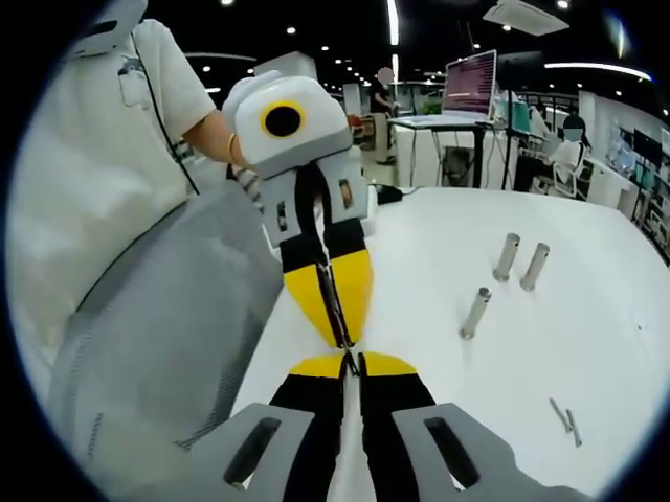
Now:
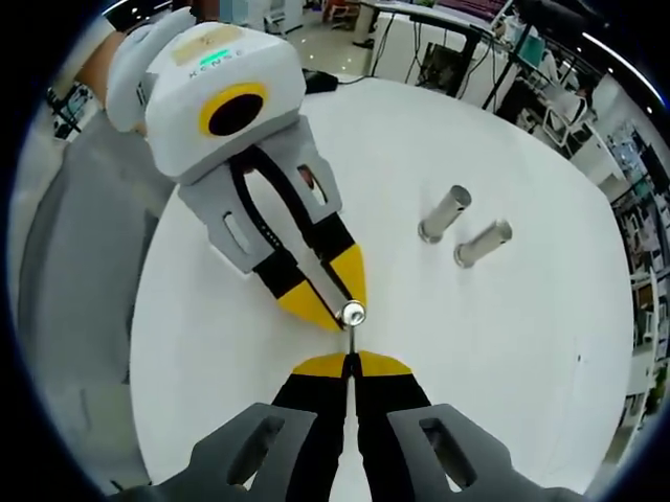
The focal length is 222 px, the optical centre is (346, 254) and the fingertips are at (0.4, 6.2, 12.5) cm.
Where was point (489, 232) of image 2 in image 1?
[536, 255]
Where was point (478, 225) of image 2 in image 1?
[529, 256]
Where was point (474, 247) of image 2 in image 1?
[531, 269]
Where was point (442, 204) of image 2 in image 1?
[503, 252]
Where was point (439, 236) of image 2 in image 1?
[507, 275]
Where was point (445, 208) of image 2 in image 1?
[506, 253]
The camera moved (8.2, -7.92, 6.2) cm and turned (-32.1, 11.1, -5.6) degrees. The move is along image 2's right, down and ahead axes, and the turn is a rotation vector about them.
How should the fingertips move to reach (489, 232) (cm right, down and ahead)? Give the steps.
In image 1: (536, 255)
Lens distortion: too large to triangulate
Depth ~ 14.9 cm
Right of the camera ~ 11.3 cm
Down from the camera ~ -1.8 cm
From the fingertips = (right, down, depth) - fingertips = (11.3, -1.8, 14.9) - (0.4, 6.2, 12.5) = (10.9, -8.0, 2.4) cm
Between the fingers? no
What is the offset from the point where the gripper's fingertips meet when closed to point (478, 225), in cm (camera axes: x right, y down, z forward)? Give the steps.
In image 1: (529, 256)
Lens distortion: too large to triangulate
Depth ~ 21.4 cm
Right of the camera ~ 14.7 cm
Down from the camera ~ -3.3 cm
From the fingertips = (right, down, depth) - fingertips = (14.7, -3.3, 21.4) - (0.4, 6.2, 12.5) = (14.3, -9.5, 8.9) cm
Between the fingers? no
